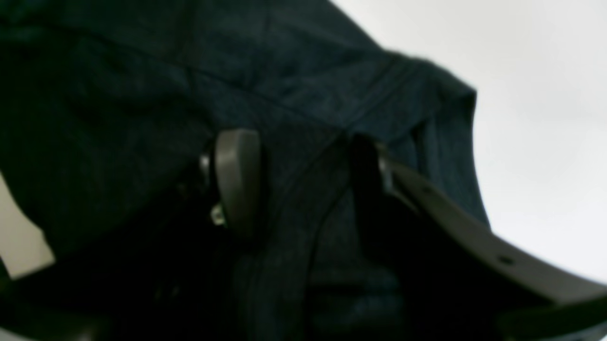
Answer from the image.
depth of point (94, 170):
4 in.
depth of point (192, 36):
5 in.
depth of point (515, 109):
5 in.
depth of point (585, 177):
5 in.
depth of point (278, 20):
5 in.
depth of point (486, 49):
5 in.
